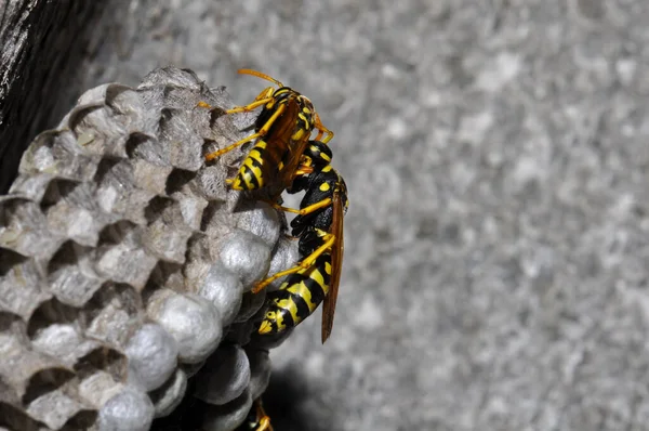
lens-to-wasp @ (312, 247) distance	3.8 in
